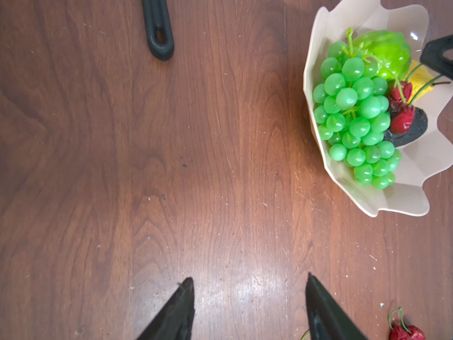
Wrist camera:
Q: Does the black handle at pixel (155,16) have to move farther from or closer to the camera to get to the fruit bowl at pixel (428,153)?
[A] farther
[B] closer
A: A
Q: To widen the gripper's gap from the black handle, is a move to the left or to the right needed?
[A] left
[B] right
A: B
Q: which direction should the gripper slide sideways so it gets closer to the fruit bowl at pixel (428,153)?
[A] right
[B] left
A: A
Q: Which direction in the image, down or up, should the black handle be moved toward the fruit bowl at pixel (428,153)?
[A] up
[B] down
A: B
